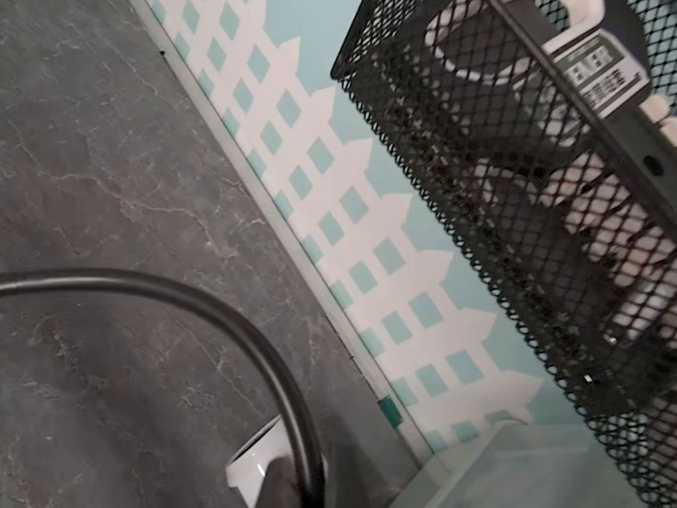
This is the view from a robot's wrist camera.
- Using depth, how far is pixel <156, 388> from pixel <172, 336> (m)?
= 0.046
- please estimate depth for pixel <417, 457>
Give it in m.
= 0.542
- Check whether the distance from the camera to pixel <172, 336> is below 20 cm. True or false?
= False
